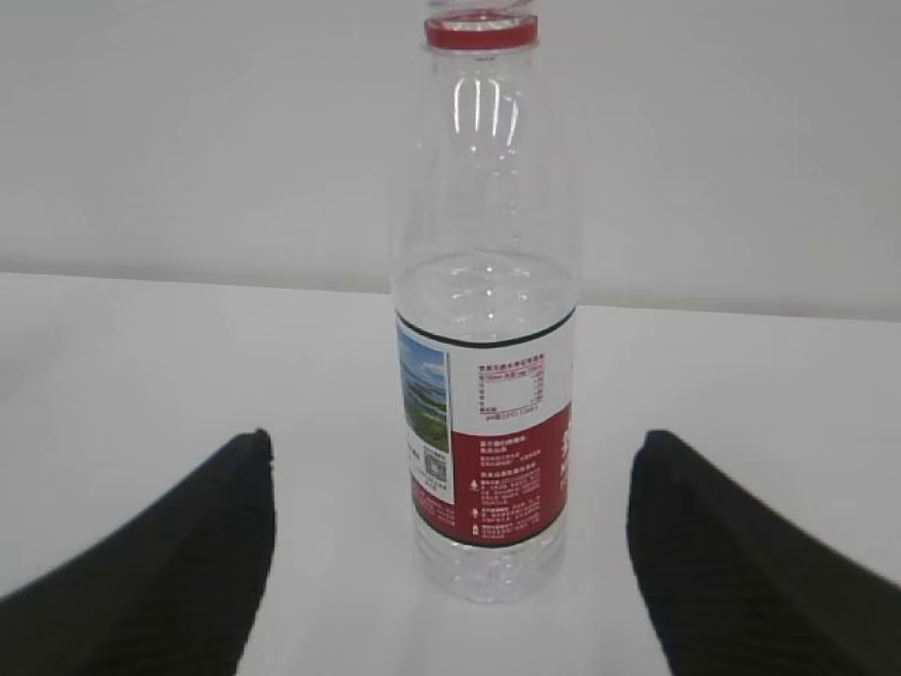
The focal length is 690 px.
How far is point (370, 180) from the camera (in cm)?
46.4
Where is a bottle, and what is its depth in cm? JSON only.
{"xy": [483, 228], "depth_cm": 20.1}
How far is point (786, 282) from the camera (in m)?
0.451
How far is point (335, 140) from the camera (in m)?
0.451
